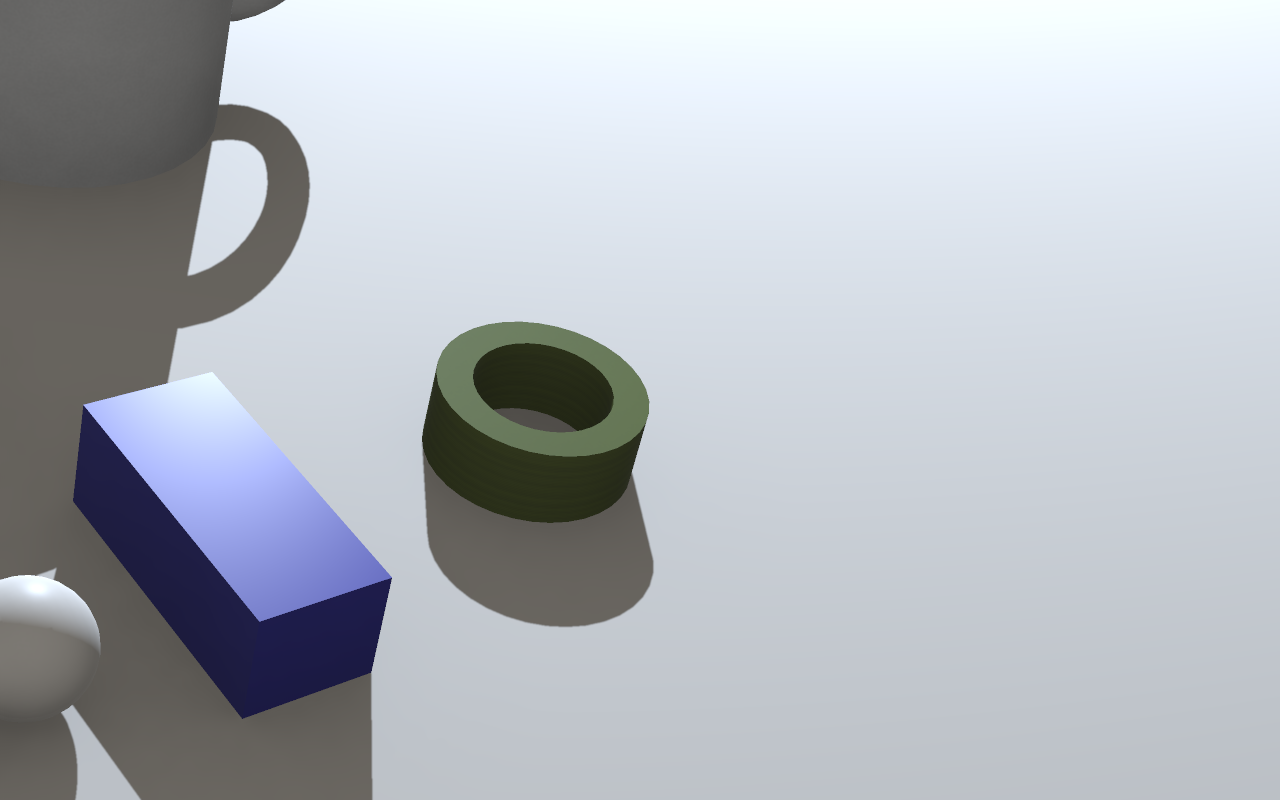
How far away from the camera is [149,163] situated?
58.3 cm

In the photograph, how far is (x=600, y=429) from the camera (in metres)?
0.52

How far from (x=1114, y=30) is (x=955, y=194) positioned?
0.481 feet

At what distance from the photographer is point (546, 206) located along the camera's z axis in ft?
2.03

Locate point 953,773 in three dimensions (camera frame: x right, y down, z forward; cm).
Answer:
(6.4, 7.7, 48.1)

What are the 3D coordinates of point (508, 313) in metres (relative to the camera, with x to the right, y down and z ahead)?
(-0.032, -0.021, 0.575)

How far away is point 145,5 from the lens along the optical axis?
553mm

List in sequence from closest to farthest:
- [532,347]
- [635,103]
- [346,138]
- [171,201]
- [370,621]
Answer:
[370,621], [532,347], [171,201], [346,138], [635,103]

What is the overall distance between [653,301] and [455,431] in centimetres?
10.0

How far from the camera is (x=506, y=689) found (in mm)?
471

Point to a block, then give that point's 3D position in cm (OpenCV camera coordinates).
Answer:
(230,542), at (-7.8, 2.7, 44.9)

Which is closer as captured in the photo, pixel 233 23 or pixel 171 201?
pixel 171 201

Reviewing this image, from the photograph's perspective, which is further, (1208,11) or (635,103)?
(1208,11)

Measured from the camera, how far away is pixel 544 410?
21.49 inches

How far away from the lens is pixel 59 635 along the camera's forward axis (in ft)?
1.39

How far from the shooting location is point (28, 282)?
0.54 meters

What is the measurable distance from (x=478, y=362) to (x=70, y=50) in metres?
0.12

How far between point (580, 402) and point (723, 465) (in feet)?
0.12
